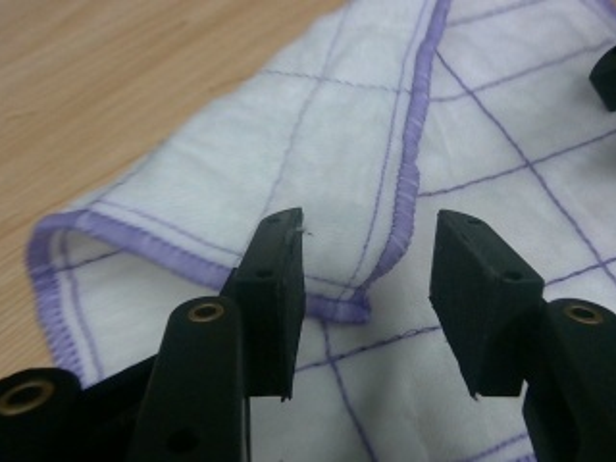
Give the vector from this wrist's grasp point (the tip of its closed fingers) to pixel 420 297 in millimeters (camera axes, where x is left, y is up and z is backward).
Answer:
(-22, -15, -24)

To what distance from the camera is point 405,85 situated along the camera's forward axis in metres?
0.163

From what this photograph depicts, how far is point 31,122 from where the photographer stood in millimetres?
207

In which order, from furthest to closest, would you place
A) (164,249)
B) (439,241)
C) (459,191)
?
(459,191)
(164,249)
(439,241)

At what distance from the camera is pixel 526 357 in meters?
0.072

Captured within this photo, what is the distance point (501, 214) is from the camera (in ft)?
0.486

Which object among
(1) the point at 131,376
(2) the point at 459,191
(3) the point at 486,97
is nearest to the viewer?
(1) the point at 131,376

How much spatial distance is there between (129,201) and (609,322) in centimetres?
11.9

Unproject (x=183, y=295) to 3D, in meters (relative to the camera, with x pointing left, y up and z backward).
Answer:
(0.043, -0.023, -0.150)

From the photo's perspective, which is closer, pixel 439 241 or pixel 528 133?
pixel 439 241

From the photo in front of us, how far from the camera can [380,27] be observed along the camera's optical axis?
0.179m

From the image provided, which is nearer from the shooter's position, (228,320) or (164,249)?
(228,320)

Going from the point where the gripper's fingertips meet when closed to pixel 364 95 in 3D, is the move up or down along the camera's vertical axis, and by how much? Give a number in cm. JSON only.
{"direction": "up", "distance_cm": 6.0}

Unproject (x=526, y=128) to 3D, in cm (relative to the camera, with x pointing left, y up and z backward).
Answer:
(-9.0, 4.2, -16.7)

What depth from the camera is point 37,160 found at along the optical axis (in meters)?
0.193

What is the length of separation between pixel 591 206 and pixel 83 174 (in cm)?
20.4

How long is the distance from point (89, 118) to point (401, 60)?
0.147 metres

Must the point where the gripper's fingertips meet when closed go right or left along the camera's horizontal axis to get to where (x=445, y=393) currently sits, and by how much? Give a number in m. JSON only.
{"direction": "right", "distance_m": 0.025}

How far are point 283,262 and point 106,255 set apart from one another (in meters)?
0.109

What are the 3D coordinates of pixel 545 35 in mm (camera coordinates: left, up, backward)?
(-115, 94, -194)

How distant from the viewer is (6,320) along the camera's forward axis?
15.3 centimetres

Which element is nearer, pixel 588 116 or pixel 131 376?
pixel 131 376

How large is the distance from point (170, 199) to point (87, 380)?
65mm

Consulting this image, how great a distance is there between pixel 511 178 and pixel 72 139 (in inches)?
7.55

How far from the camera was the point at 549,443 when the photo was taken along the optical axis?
0.201 feet

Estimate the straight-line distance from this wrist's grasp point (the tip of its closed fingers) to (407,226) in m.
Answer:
0.020

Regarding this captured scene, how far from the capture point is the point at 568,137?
16.1 cm
